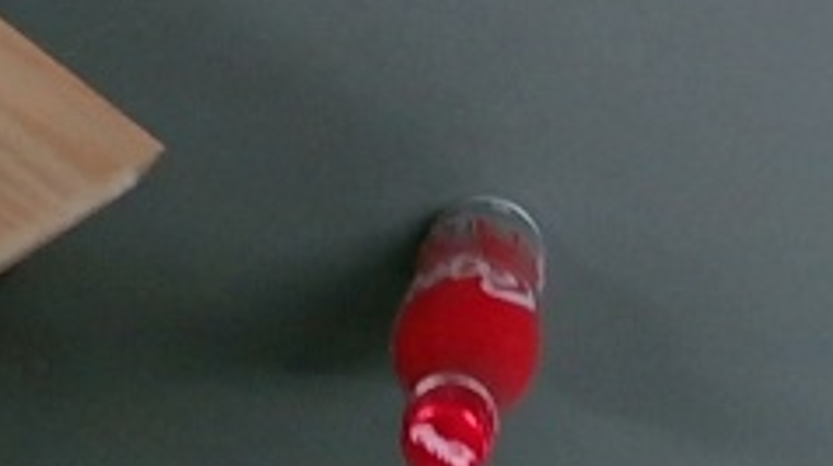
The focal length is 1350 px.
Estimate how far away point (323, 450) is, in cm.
60.6
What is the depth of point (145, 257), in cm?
59.4
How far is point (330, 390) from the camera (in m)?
0.60
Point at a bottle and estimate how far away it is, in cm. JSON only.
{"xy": [470, 334], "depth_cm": 45.6}
